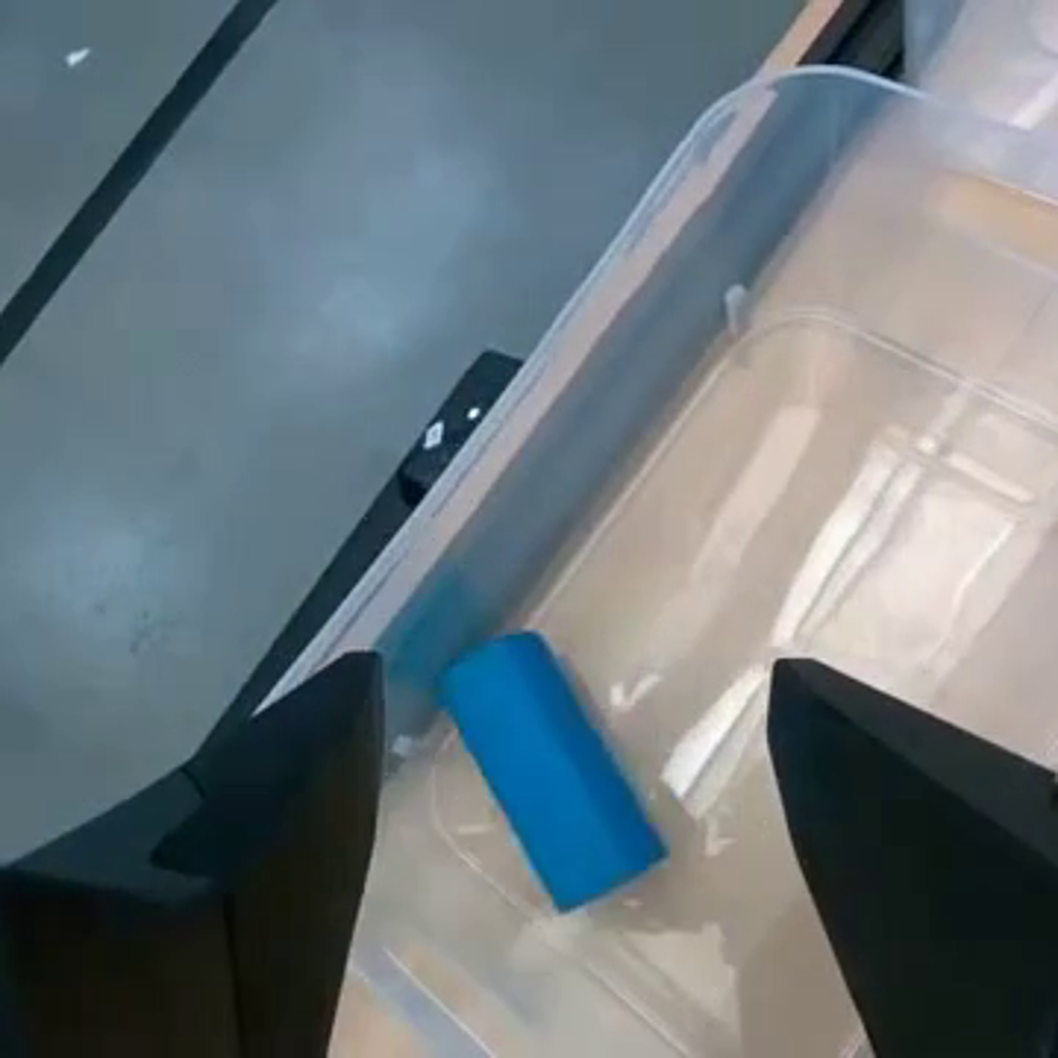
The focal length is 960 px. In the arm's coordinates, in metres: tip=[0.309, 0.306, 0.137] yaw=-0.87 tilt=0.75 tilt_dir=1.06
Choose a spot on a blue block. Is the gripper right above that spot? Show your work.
Blue block: at (551, 771)
Where the gripper would land: (691, 798)
Gap right in the picture ≈ -0.028 m
Gap up in the picture ≈ 0.004 m
Picture right, in the arm's axes = (cos(yaw), sin(yaw)) = (cos(-0.87), sin(-0.87)) = (0.645, -0.764)
Picture up, in the arm's axes = (-sin(yaw), cos(yaw)) = (0.764, 0.645)
Move = gap right × picture right + gap up × picture up = -0.028 × (0.645, -0.764) + 0.004 × (0.764, 0.645) = (-0.015, 0.024) m
Target = tip + move = (0.309, 0.306) + (-0.015, 0.024) = (0.294, 0.330) m
Length of the move = √((-0.015)² + 0.024²) = 0.028 m
Lined up (within 0.02 m)? 0.028 ≥ 0.02, so no
